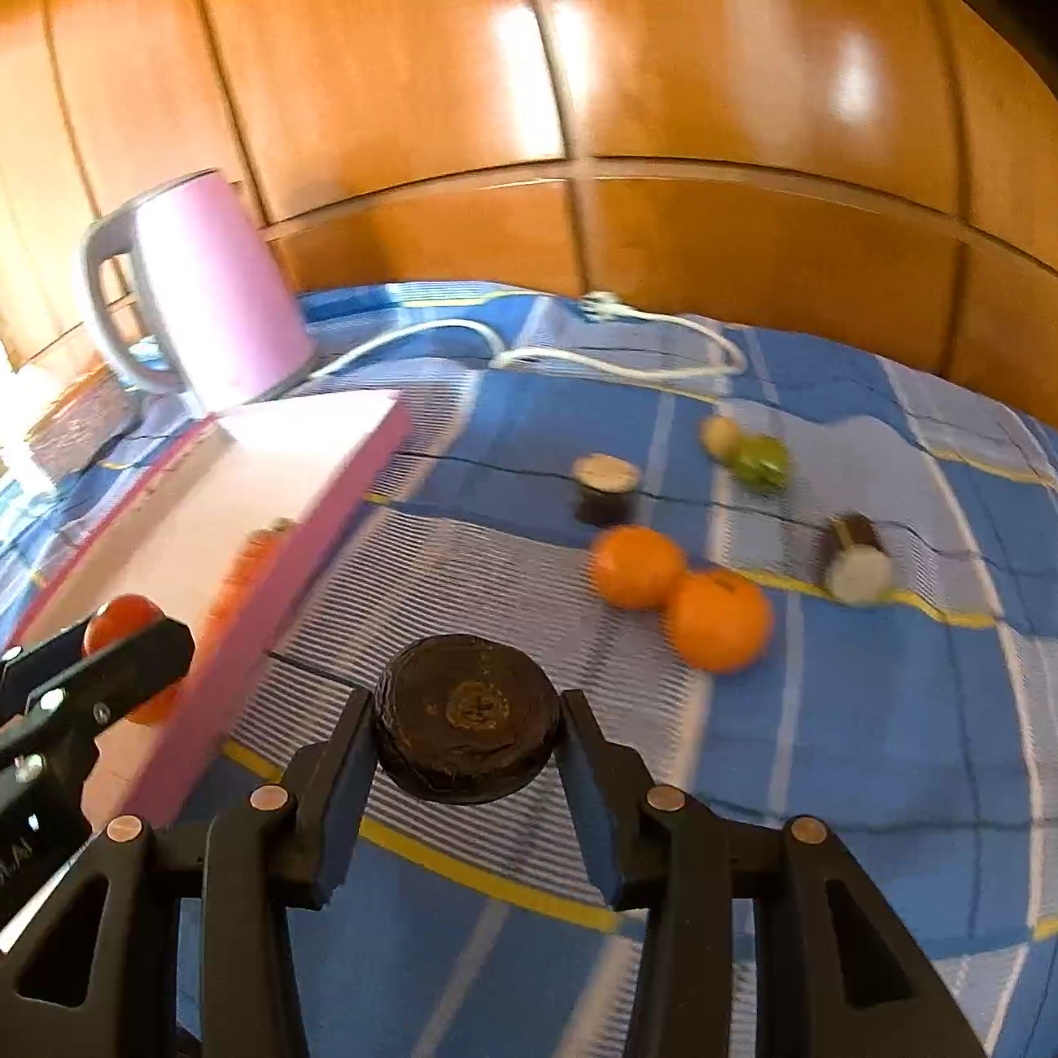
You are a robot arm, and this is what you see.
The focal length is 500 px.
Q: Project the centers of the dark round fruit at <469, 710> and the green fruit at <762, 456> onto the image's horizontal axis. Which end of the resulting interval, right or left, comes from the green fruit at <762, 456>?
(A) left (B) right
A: B
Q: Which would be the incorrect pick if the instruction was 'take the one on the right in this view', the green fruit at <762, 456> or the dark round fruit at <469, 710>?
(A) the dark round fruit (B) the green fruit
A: A
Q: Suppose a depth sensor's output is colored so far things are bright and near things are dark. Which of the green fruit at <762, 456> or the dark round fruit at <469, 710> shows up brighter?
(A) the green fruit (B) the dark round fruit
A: A
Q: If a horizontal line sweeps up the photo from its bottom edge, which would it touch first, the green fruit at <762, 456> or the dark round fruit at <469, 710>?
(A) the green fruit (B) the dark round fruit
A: B
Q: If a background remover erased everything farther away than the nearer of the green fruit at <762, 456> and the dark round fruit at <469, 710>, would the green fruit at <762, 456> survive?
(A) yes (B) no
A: B
